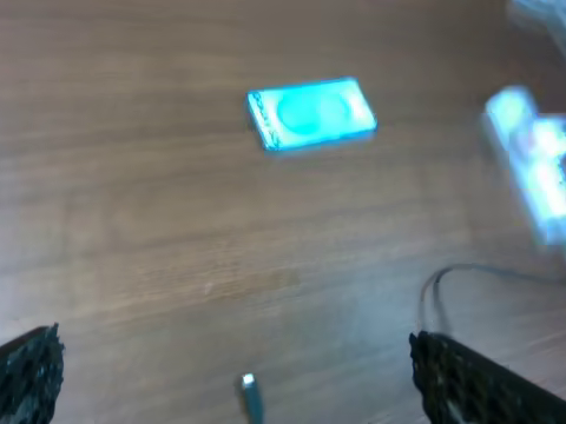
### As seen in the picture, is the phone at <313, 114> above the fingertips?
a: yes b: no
a

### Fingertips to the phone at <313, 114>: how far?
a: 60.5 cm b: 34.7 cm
b

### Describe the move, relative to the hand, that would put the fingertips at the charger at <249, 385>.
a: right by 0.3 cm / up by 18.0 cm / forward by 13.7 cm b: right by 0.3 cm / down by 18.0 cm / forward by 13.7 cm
b

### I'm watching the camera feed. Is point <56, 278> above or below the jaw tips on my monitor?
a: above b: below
a

